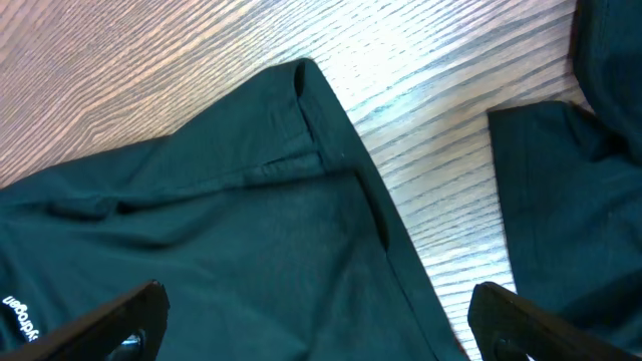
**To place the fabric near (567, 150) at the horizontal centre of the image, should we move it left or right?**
left

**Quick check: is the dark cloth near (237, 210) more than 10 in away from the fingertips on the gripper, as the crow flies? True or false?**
False.

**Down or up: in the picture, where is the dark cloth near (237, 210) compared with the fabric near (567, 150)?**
down

